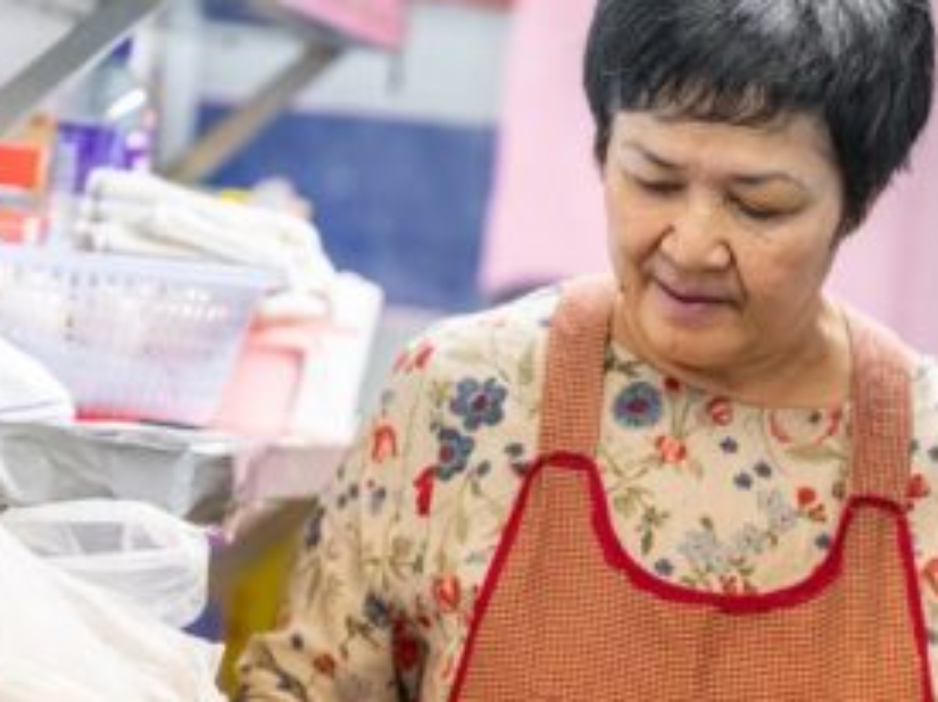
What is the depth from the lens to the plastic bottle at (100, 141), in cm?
387.5
